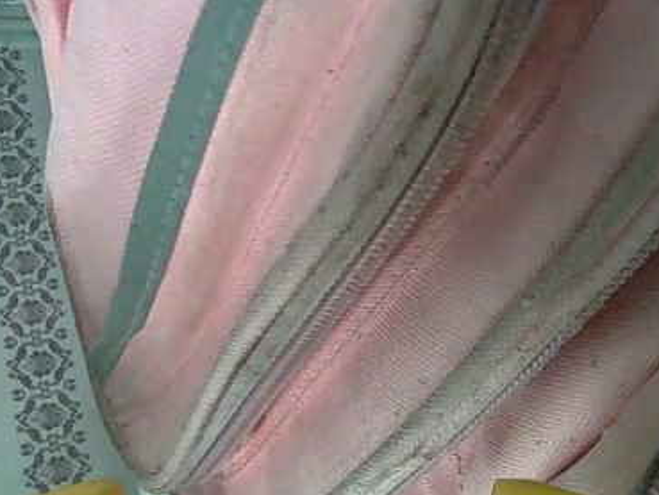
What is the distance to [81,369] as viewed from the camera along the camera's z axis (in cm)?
79.7

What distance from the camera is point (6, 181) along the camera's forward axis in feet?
2.685

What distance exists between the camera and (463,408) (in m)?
0.133

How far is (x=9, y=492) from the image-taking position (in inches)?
28.73

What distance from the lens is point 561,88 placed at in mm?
113

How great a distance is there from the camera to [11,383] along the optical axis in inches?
29.93

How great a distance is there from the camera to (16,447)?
2.445 ft
